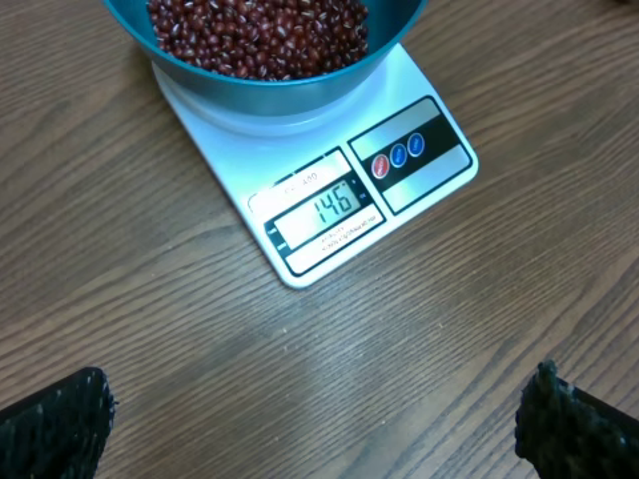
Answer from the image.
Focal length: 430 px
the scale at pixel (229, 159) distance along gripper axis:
18.5 centimeters
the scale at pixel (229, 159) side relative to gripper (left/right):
left
